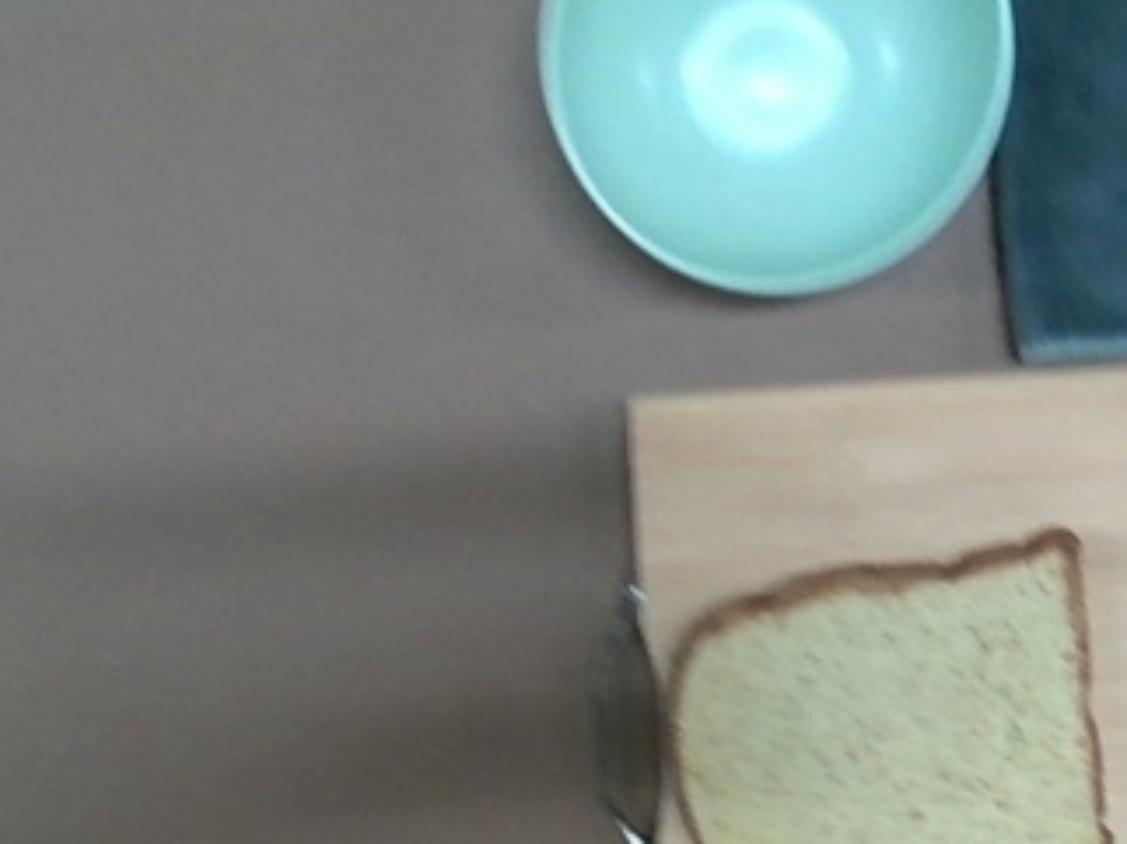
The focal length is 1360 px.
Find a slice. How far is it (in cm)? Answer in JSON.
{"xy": [880, 723], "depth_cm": 45.7}
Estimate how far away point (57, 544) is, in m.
0.473
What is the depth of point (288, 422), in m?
0.462
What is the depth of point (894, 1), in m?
0.412
